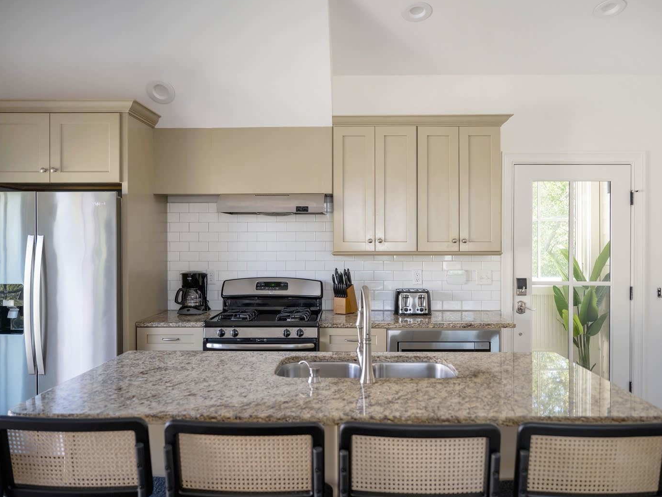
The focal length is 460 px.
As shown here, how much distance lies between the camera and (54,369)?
9.68 feet

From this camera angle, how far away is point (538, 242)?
370 centimetres

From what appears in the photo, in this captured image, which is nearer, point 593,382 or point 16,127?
point 593,382

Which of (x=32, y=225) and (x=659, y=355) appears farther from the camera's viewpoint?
(x=659, y=355)

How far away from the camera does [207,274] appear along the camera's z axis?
12.6 ft

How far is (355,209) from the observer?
3479 mm

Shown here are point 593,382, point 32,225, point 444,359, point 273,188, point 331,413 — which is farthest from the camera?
point 273,188

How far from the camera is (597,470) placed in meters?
1.21

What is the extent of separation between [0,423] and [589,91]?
13.8 feet

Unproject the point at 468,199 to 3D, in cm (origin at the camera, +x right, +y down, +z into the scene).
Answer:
(102, -36, 345)

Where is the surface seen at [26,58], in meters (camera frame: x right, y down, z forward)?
(-2.05, -1.27, 3.11)

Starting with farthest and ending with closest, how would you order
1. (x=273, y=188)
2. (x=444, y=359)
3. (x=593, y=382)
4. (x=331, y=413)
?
(x=273, y=188) → (x=444, y=359) → (x=593, y=382) → (x=331, y=413)

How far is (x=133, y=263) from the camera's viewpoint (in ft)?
10.5

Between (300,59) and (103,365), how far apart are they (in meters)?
2.21

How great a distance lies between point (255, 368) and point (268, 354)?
0.25 metres

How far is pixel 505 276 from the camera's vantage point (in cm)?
372

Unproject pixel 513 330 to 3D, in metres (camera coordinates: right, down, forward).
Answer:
(1.44, 0.65, 3.66)

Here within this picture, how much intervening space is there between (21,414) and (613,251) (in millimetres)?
3932

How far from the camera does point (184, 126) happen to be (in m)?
3.51

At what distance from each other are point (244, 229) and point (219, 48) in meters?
1.40

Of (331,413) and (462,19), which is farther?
(462,19)

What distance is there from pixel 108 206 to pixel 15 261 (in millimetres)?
677

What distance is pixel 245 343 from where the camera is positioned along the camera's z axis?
3.13 meters
